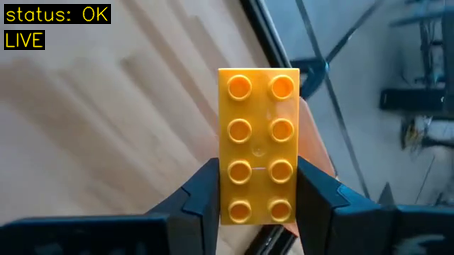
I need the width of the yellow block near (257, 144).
I'd say 1.2 inches.
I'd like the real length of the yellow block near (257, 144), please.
Looks like 2.4 inches.
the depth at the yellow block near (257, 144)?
About 3.5 inches from the camera.
